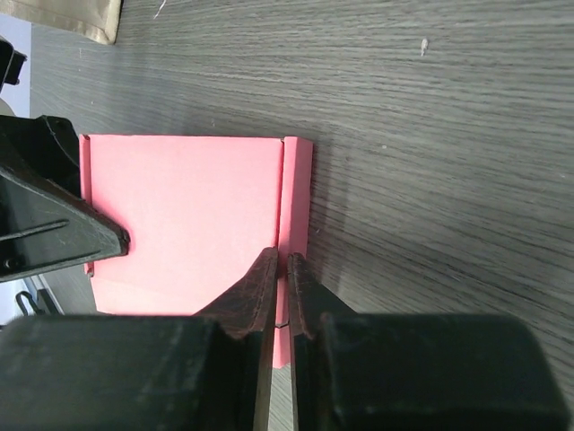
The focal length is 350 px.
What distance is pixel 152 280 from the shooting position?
186mm

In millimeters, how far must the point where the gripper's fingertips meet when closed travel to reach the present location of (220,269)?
35

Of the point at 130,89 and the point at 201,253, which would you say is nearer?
the point at 201,253

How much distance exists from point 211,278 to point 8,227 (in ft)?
0.407

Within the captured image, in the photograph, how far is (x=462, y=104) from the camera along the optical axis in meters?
0.119

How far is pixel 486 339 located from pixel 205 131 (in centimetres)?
21.3

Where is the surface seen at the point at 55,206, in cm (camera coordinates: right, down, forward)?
(-12.7, -0.5, 18.9)

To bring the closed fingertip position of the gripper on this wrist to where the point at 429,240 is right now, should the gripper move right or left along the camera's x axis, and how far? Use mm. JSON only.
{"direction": "right", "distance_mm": 55}

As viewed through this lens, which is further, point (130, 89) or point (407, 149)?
point (130, 89)

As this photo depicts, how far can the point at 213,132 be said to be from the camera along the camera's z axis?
217 mm

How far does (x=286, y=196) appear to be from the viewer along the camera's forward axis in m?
0.147

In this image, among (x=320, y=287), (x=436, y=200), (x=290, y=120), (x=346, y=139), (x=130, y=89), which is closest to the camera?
(x=320, y=287)

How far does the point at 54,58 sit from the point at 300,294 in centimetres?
51.9

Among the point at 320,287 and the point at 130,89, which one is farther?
the point at 130,89

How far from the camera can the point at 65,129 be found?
0.241 meters

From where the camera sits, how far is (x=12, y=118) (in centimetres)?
22.3

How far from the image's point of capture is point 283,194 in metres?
0.147

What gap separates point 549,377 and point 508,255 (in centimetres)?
9.3

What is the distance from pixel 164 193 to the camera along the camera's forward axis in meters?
0.175

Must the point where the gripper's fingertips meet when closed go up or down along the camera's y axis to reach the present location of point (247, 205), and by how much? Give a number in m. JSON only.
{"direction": "up", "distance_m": 0.022}

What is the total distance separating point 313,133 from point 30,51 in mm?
591

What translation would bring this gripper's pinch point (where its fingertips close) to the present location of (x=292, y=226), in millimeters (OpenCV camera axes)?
(5, -13, 1)

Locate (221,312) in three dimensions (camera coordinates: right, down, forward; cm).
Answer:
(-1.6, 2.2, 8.1)

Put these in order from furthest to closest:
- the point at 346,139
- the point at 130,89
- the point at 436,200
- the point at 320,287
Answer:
the point at 130,89, the point at 346,139, the point at 436,200, the point at 320,287

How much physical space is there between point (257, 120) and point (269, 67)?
0.090 feet

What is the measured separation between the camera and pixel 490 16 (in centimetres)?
11.2

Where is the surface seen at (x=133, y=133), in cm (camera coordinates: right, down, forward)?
(-13.2, -7.0, 29.7)
